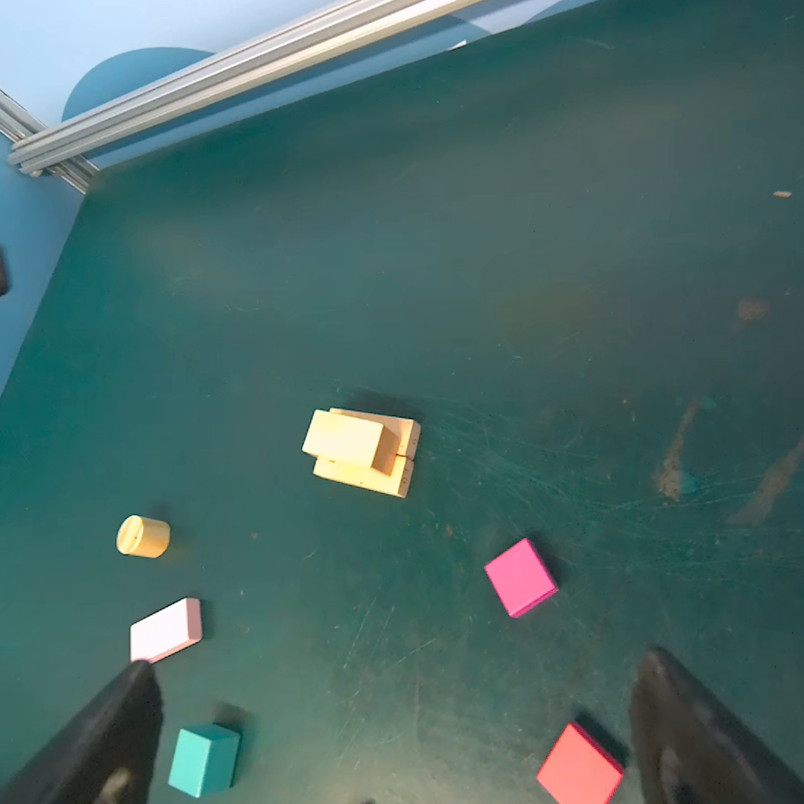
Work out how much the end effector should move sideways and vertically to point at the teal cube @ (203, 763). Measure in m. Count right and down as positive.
-0.113, 0.274
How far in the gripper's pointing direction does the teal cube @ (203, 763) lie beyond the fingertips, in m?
0.145
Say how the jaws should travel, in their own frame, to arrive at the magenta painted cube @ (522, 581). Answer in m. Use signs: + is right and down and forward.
0.083, 0.147, 0.164
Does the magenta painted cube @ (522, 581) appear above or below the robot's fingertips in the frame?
above
